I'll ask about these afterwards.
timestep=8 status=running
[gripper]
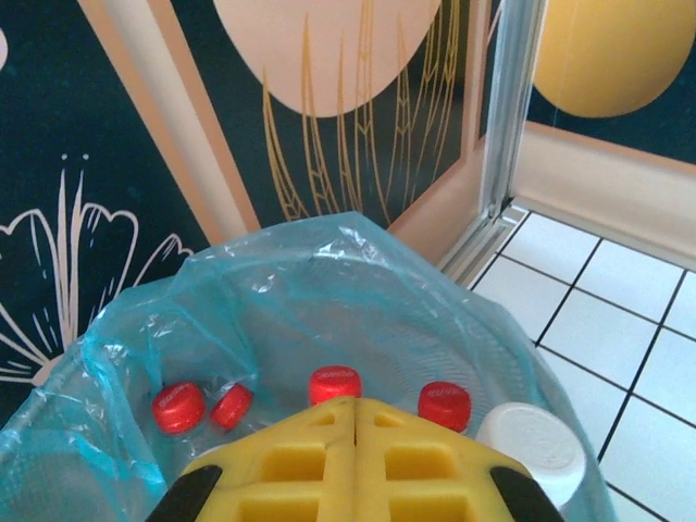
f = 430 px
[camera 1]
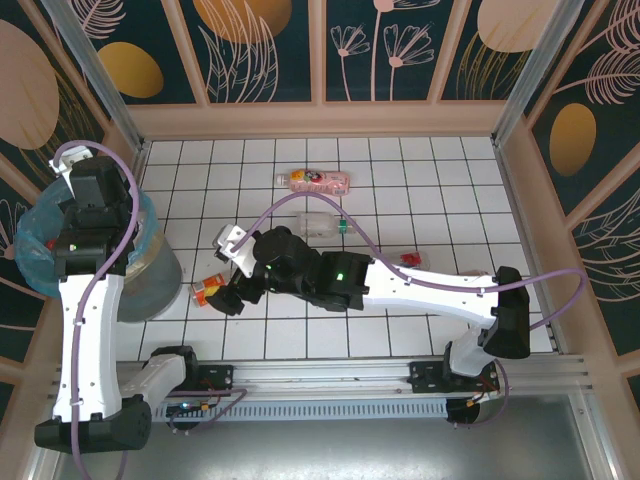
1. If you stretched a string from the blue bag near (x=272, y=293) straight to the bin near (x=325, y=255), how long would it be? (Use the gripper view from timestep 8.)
approximately 1.7 inches
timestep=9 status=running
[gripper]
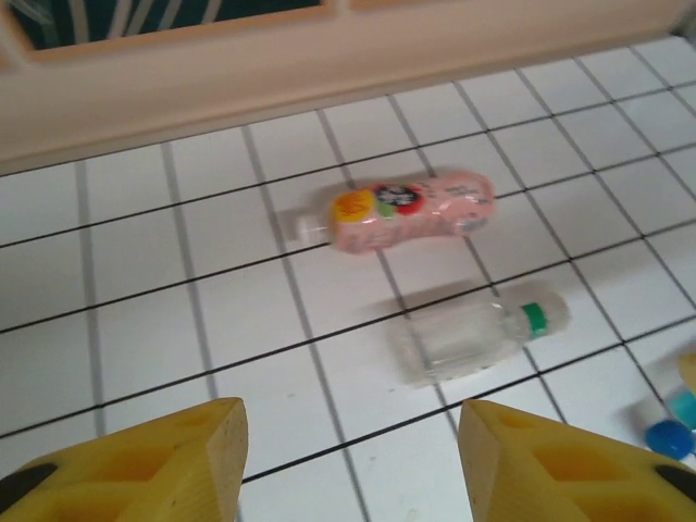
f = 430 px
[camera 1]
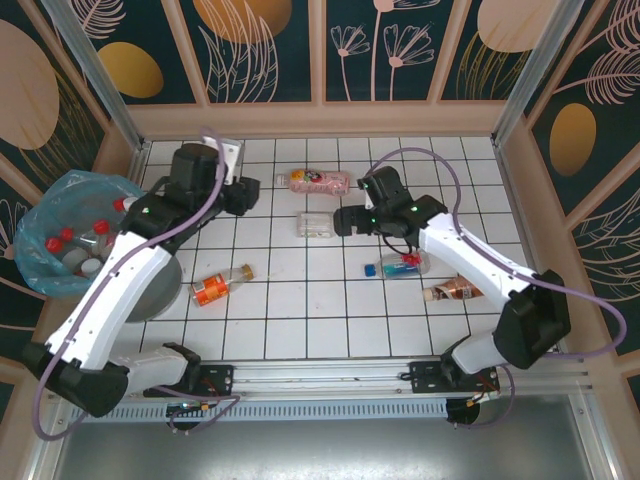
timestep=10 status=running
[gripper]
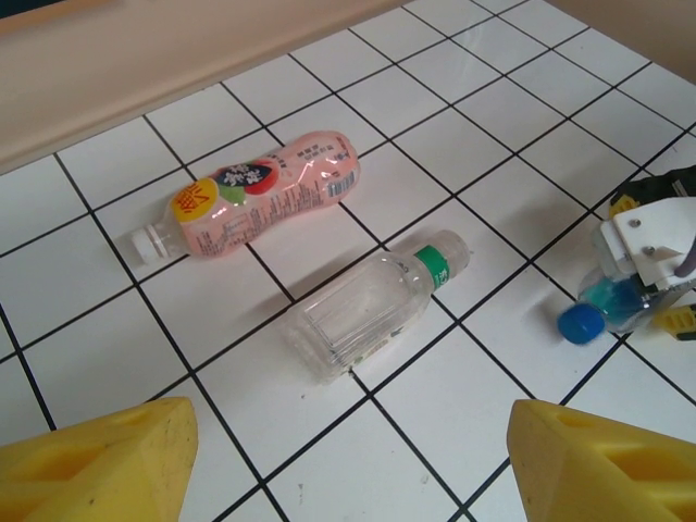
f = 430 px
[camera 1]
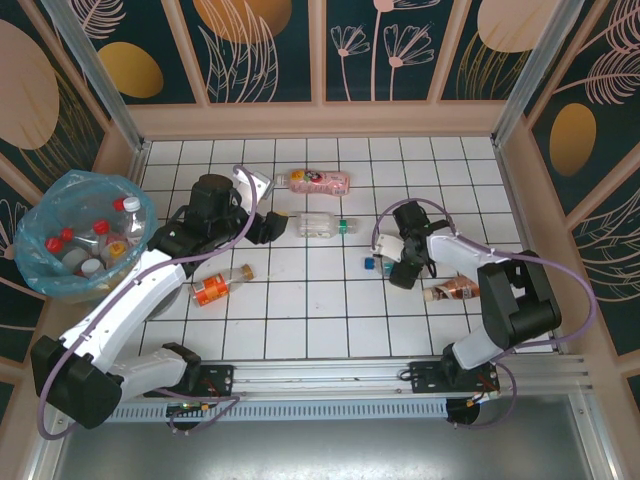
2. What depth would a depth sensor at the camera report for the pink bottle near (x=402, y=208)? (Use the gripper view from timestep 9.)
approximately 16.7 inches
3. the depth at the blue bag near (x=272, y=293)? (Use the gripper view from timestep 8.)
approximately 10.5 inches
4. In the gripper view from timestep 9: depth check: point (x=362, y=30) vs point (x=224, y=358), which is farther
point (x=362, y=30)
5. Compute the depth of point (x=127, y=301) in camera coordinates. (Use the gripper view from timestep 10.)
approximately 14.5 inches
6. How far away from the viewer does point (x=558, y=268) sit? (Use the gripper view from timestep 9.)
approximately 18.5 inches
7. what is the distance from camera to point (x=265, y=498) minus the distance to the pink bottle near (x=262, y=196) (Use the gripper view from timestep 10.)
approximately -2.6 inches
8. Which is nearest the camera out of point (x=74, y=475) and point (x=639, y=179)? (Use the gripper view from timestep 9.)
point (x=74, y=475)
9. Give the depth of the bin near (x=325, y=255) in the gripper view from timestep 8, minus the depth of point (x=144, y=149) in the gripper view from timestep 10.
-8.1 inches
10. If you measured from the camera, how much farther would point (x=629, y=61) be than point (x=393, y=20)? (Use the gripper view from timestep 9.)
approximately 4.2 inches
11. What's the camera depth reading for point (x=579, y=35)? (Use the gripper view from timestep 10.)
approximately 23.8 inches
